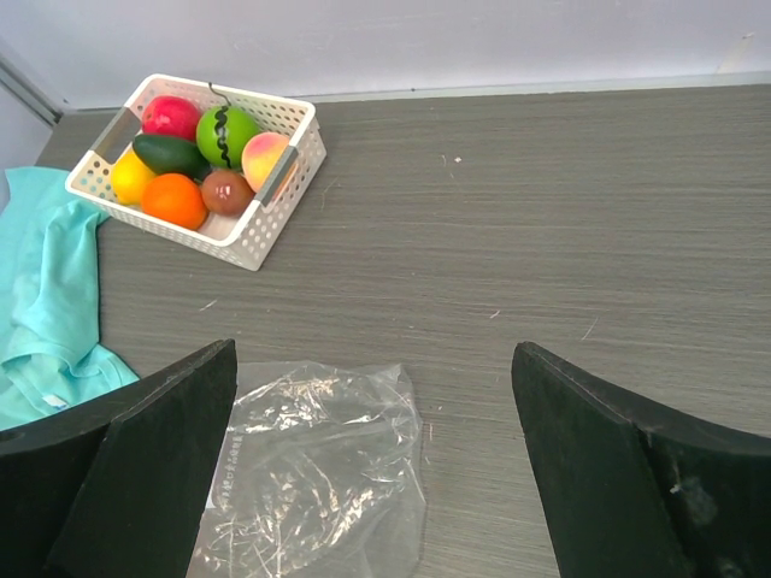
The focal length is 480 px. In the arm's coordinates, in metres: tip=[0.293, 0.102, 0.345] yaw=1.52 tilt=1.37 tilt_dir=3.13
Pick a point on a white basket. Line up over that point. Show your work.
White basket: at (242, 241)
Where the gripper would land: (459, 478)
Offset right in the picture ≈ -0.213 m
Offset up in the picture ≈ 0.246 m
Picture right, in the arm's axes = (cos(yaw), sin(yaw)) = (cos(1.52), sin(1.52)) = (0.051, 0.999)
Picture up, in the arm's axes = (-sin(yaw), cos(yaw)) = (-0.999, 0.051)
Move = offset right × picture right + offset up × picture up = -0.213 × (0.051, 0.999) + 0.246 × (-0.999, 0.051) = (-0.257, -0.200) m
New position = tip + move = (0.293, 0.102) + (-0.257, -0.200) = (0.036, -0.098) m
Length of the move = √((-0.257)² + (-0.200)²) = 0.326 m
Already lined up (within 0.02 m)? 0.326 ≥ 0.02, so no
